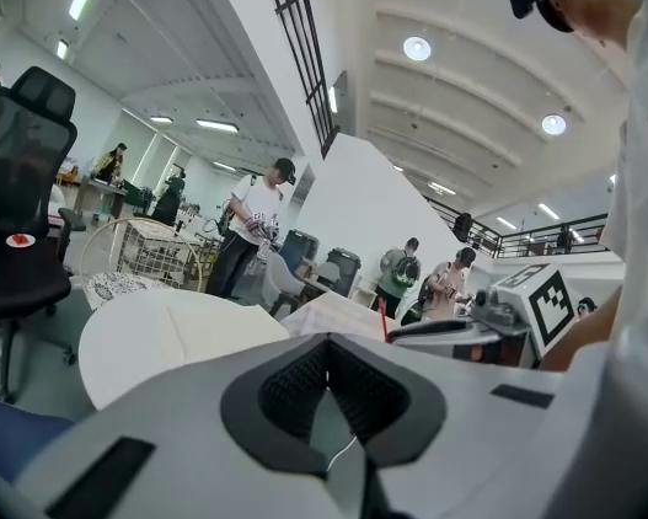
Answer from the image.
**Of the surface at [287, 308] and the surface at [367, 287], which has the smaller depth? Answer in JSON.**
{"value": "surface at [287, 308]"}

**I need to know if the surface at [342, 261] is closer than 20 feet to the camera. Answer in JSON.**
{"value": true}

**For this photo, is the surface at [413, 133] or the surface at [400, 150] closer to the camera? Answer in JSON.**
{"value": "surface at [413, 133]"}

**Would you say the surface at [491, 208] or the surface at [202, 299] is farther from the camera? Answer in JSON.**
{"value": "surface at [491, 208]"}

